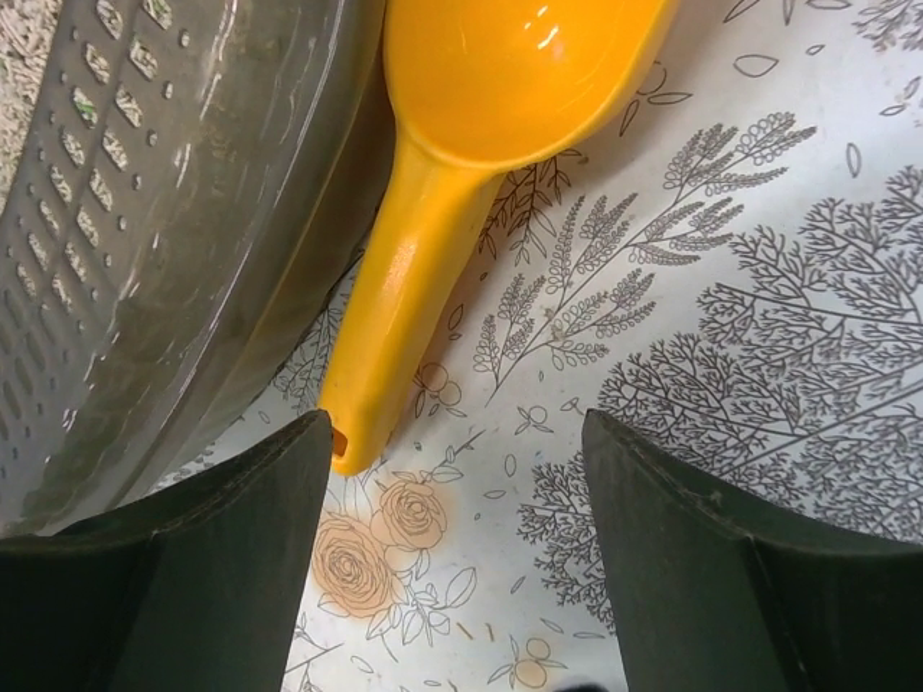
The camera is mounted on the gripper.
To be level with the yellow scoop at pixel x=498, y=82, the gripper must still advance 3.5 cm.
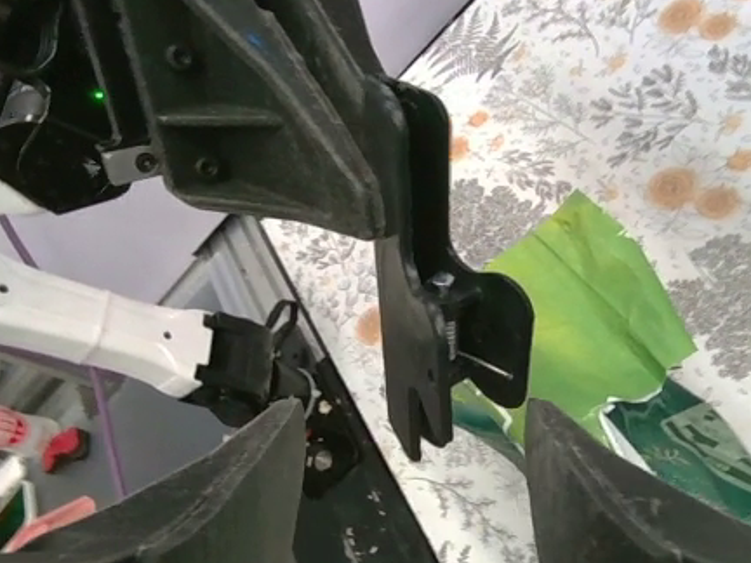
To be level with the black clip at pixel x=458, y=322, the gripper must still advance 1.5 cm.
